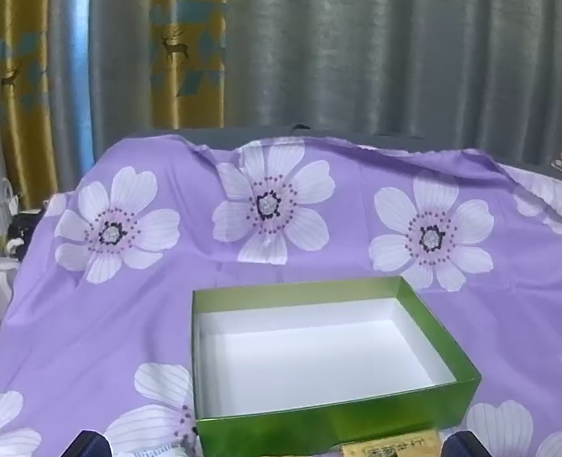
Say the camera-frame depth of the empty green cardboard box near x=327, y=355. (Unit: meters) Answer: 0.45
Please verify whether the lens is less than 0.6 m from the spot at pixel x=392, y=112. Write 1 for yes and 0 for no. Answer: 0
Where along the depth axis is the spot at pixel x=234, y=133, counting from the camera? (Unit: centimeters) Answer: 78
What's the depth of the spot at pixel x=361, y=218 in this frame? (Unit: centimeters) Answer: 69
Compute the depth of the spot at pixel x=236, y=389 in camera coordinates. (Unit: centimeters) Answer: 40
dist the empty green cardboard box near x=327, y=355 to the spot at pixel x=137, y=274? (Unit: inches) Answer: 13
